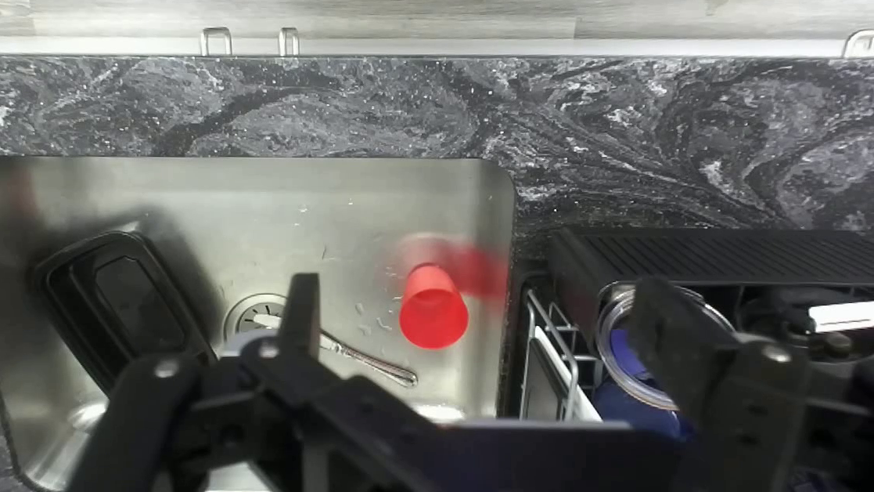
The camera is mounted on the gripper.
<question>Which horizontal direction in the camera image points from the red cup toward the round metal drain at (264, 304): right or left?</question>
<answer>Left.</answer>
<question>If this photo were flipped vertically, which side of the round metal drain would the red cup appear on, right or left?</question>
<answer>Right.</answer>
